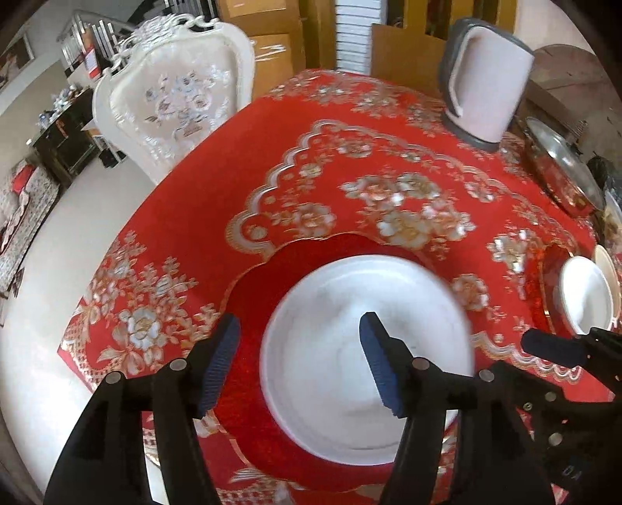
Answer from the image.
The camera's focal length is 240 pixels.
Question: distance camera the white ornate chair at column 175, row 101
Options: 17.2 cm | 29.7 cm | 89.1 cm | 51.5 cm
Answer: 51.5 cm

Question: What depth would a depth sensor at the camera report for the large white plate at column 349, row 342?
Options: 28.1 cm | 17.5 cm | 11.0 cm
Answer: 17.5 cm

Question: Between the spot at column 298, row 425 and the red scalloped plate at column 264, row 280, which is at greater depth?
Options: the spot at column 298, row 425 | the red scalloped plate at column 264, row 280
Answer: the red scalloped plate at column 264, row 280

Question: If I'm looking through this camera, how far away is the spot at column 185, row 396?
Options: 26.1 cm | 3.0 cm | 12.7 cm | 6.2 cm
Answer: 6.2 cm

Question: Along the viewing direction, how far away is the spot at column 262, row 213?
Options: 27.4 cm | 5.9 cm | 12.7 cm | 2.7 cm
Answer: 27.4 cm

